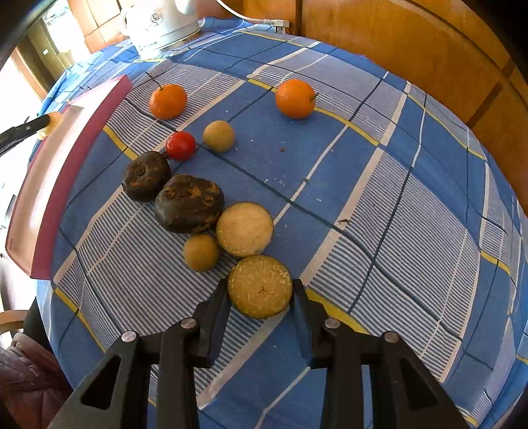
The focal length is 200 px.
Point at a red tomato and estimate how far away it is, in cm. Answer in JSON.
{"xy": [181, 145], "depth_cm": 14.5}
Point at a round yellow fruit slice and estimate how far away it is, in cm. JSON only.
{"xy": [260, 285], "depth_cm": 10.2}
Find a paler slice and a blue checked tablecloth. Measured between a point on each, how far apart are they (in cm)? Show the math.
Paler slice: pixel (244, 228), depth ~ 11.7 cm
Blue checked tablecloth: pixel (396, 198), depth ~ 14.5 cm
Difference across the image ~ 12.9 cm
Depth difference = 14.5 - 11.7 = 2.8 cm
Distance = sqrt(difference across the image**2 + depth difference**2) = sqrt(12.9**2 + 2.8**2) = 13.2 cm
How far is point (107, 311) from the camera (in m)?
0.12
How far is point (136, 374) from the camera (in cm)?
4.9
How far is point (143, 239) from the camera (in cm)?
14.0
